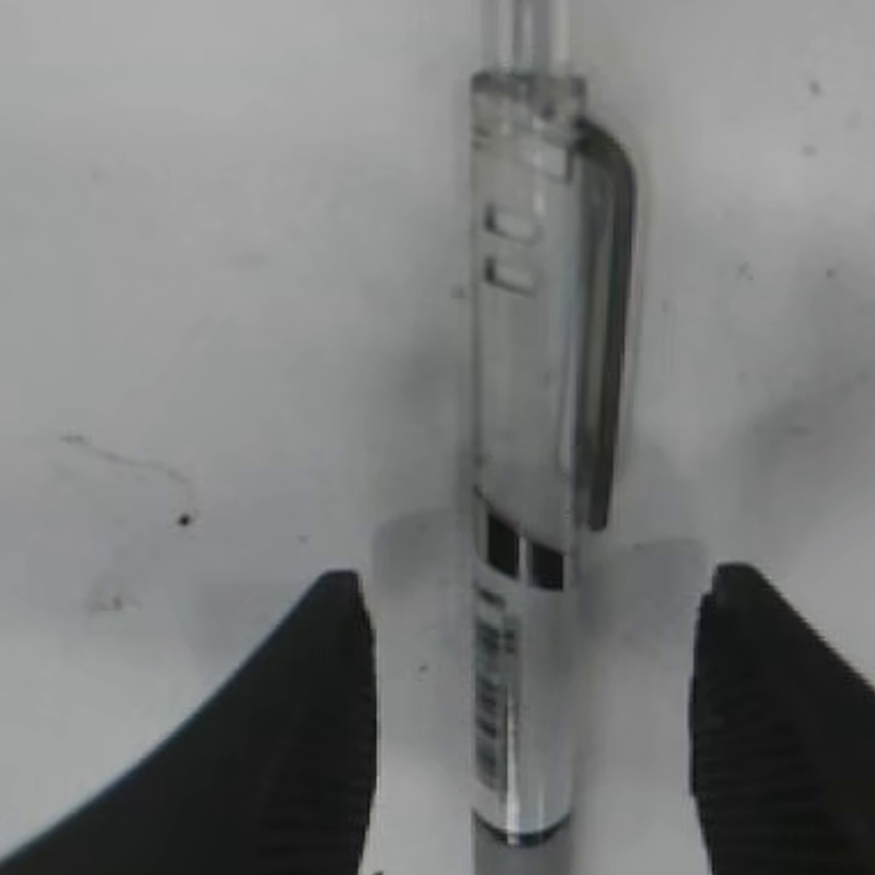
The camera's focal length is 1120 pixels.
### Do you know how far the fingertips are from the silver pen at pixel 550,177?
4.6 centimetres.

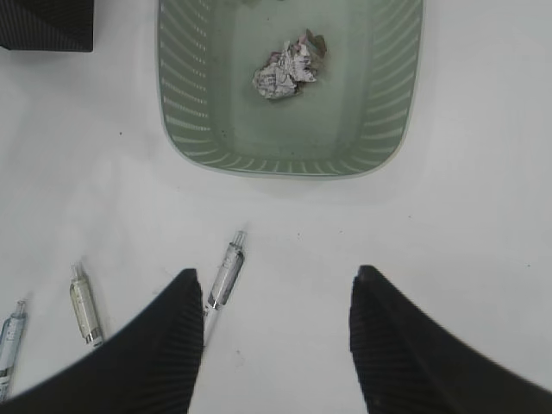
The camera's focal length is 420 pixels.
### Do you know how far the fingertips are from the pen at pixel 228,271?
22.0 centimetres.

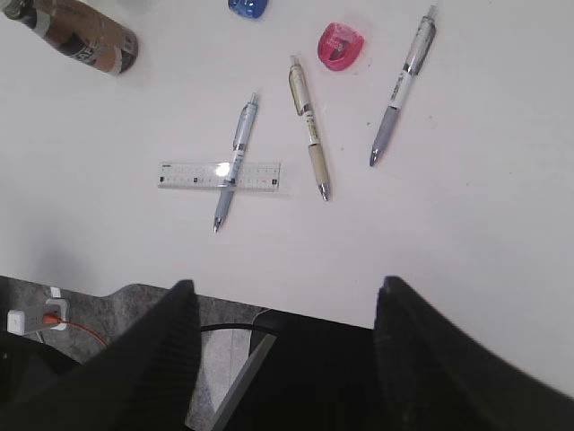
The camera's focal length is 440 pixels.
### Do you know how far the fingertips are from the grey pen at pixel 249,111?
35.5 centimetres.

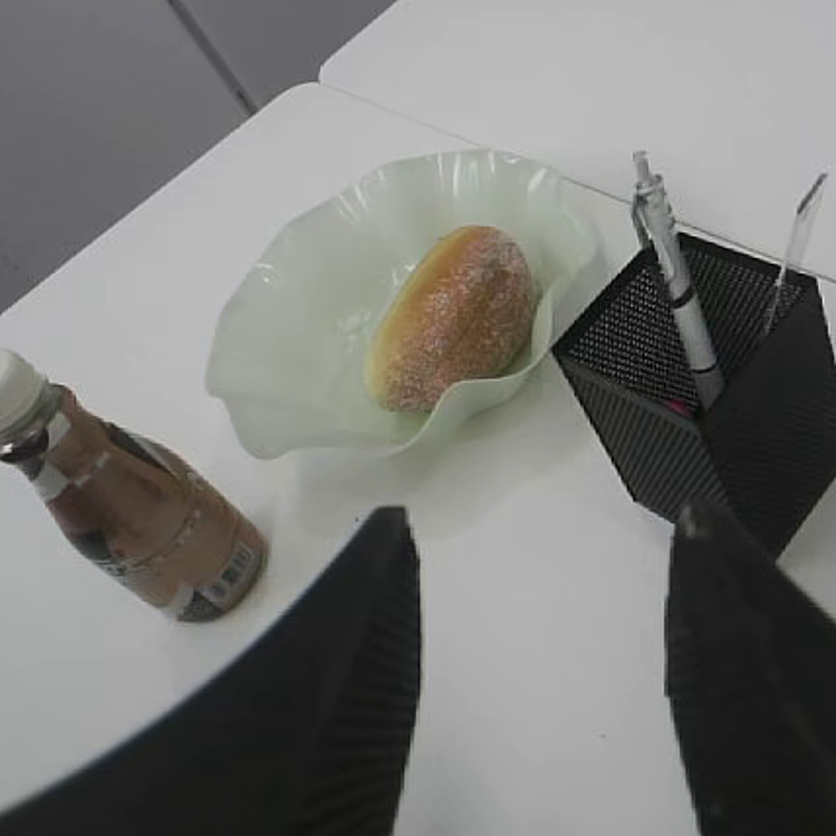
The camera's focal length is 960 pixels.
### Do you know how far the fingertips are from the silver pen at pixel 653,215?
25.4 centimetres.

